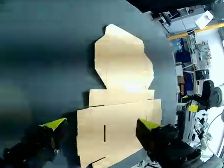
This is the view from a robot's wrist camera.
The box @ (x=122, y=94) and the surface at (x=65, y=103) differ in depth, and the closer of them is the surface at (x=65, y=103).
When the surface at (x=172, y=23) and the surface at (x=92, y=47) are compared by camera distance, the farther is the surface at (x=172, y=23).
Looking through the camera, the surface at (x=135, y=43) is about 0.343 metres away.
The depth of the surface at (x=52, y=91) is 0.167 metres.
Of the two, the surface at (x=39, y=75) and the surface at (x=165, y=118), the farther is the surface at (x=165, y=118).
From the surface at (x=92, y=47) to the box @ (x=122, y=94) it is 0.140 metres.
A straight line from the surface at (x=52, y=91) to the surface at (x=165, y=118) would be 0.554 metres long.
